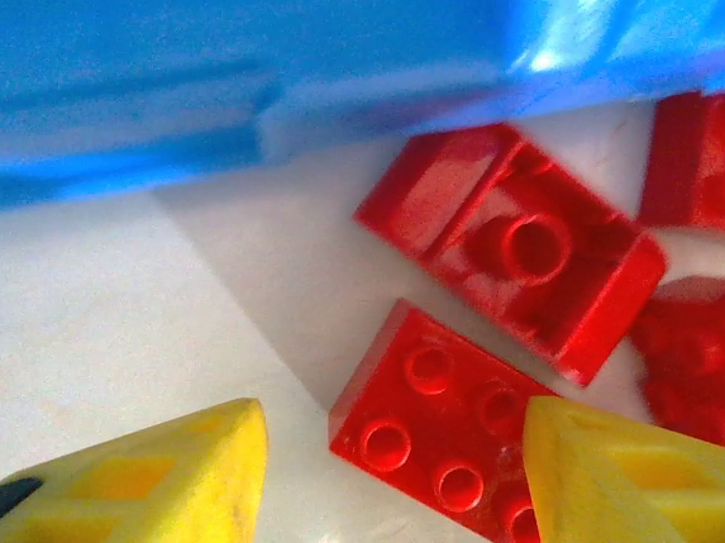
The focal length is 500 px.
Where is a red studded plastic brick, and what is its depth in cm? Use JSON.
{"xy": [428, 417], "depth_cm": 9.4}
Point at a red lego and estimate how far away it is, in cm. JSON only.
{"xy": [718, 176], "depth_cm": 10.1}
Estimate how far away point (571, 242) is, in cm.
9.8
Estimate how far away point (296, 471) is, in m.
0.110
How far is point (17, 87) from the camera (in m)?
0.051
